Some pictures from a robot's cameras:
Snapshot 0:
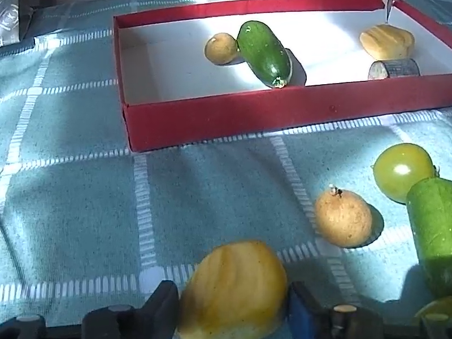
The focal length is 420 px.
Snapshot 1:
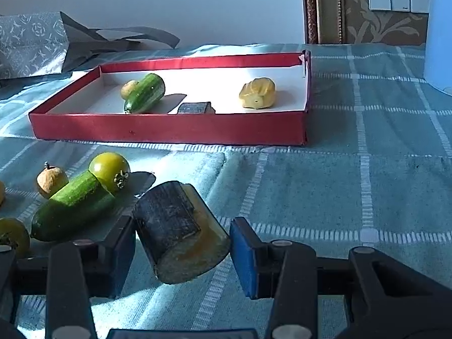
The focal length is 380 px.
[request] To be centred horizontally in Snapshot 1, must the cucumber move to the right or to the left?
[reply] Right
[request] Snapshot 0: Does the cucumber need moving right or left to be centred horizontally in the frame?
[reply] Left
